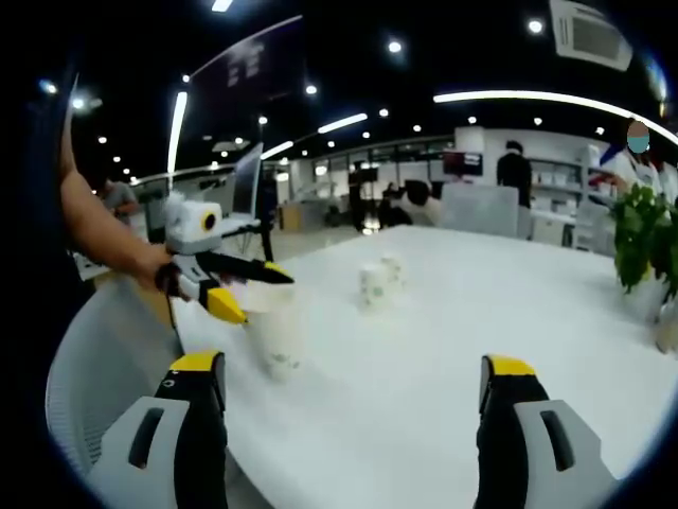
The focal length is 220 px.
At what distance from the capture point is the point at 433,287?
0.48m

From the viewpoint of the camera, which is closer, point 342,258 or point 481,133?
point 342,258

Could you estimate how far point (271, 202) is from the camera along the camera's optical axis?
5.58 m

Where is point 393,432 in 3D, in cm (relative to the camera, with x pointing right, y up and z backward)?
(4.4, -17.2, -16.9)

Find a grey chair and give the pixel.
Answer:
[95, 366]

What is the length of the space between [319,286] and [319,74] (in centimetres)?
354.7

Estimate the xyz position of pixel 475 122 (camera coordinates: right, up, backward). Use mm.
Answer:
(2853, 3065, -3810)

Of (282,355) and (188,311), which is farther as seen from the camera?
(188,311)

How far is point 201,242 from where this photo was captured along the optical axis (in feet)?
0.79

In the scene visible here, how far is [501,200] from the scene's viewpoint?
919mm

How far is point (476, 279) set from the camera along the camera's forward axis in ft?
1.65

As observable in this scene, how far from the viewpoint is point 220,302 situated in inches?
7.18

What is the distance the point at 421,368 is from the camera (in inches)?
10.03

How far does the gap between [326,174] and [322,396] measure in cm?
607.8

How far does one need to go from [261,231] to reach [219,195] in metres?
5.82

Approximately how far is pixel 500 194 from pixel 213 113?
1.33 metres

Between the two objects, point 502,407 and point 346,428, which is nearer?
point 502,407

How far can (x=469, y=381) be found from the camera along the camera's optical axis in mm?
217
